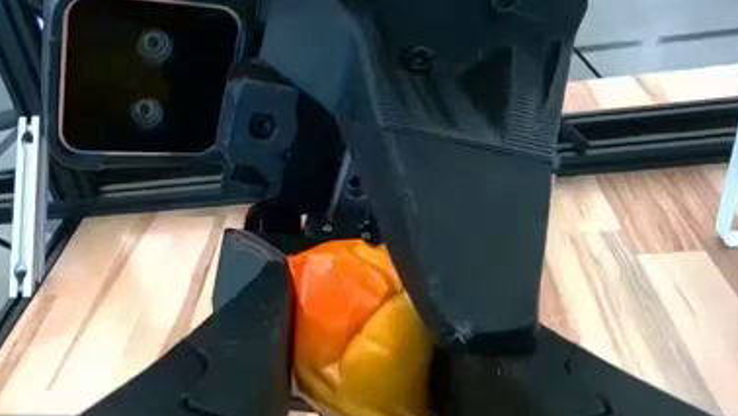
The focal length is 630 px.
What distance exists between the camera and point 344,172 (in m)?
0.153

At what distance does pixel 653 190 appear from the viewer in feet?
1.674

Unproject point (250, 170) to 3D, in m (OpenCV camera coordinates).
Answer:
(-0.030, -0.009, 0.157)

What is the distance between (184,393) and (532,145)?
6.3 cm

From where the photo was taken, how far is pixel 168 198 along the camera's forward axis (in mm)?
559

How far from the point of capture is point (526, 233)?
0.089 m

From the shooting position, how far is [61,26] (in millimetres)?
132

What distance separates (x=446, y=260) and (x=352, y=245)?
0.018 metres

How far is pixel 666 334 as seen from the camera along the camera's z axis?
393 mm

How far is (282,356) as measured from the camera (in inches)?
3.24

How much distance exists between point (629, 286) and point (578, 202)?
98mm

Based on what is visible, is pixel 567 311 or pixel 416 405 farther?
pixel 567 311

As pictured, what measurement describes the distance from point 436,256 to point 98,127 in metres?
0.104

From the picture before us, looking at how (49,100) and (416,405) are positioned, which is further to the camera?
(49,100)

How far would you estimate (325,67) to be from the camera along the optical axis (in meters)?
0.109

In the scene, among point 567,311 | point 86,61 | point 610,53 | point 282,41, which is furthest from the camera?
point 610,53

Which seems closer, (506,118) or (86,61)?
(506,118)

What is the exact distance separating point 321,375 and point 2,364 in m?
0.422

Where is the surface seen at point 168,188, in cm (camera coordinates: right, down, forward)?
(-18.4, -1.8, 56.2)

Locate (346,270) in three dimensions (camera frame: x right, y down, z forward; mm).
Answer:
(-3, 9, 89)

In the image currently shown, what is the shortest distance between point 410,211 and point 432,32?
3.7 centimetres

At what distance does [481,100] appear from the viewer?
103mm

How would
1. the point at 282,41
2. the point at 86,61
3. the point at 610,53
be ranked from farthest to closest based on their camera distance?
the point at 610,53 > the point at 86,61 > the point at 282,41
